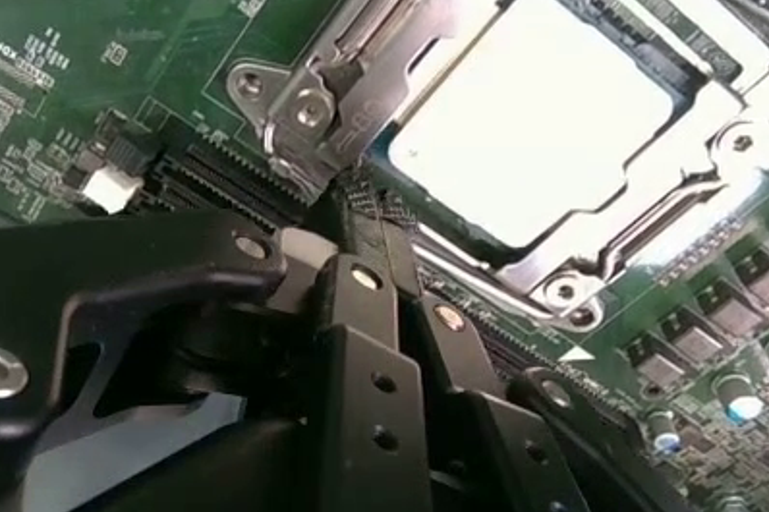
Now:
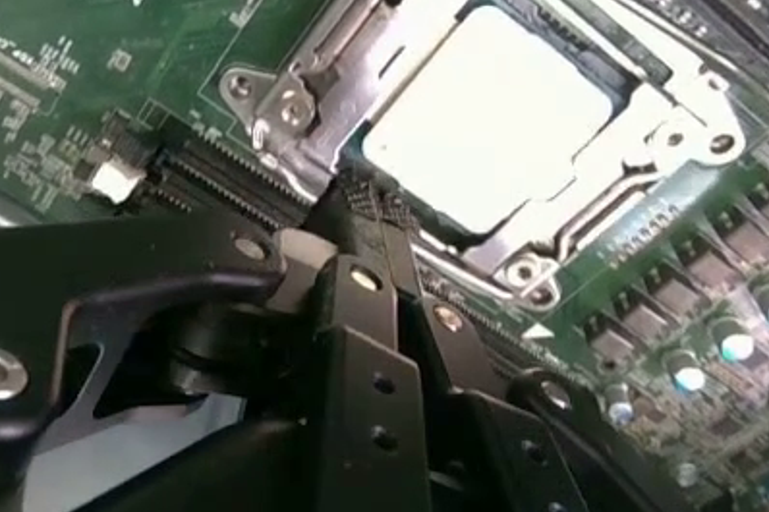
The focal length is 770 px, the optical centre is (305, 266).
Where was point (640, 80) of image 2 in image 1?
[706, 76]
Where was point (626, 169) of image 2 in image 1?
[685, 176]
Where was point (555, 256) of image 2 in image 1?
[600, 273]
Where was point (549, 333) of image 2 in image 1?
[589, 356]
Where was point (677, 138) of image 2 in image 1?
[743, 142]
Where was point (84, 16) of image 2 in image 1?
[73, 4]
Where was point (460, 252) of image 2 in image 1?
[495, 268]
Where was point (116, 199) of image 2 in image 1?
[111, 210]
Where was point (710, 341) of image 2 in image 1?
[767, 365]
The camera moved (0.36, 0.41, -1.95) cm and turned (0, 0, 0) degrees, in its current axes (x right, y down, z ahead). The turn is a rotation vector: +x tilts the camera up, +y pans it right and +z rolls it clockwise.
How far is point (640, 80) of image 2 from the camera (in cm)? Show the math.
In image 1: (706, 76)
Lens distortion: small
With the camera's turn undone = (706, 76) rotated by (0, 0, 0) degrees = (706, 76)
Shift in x = 706 - 640 = 66 px
Pixels from centre = 706 - 305 = 401 px
Depth = (focal length × move right - pixels from centre × move ahead) / shift = (770 × 0.36 - 401 × (-1.95)) / 66 = (277.2 - (-781.95)) / 66 = 1059.15 / 66 = 16.0 cm
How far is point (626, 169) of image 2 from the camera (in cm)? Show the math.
In image 1: (685, 176)
Lens distortion: small
With the camera's turn undone = (685, 176) rotated by (0, 0, 0) degrees = (685, 176)
Shift in x = 685 - 626 = 59 px
Pixels from centre = 685 - 305 = 380 px
Depth = (focal length × move right - pixels from centre × move ahead) / shift = (770 × 0.36 - 380 × (-1.95)) / 59 = (277.2 - (-741)) / 59 = 1018.2 / 59 = 17.3 cm
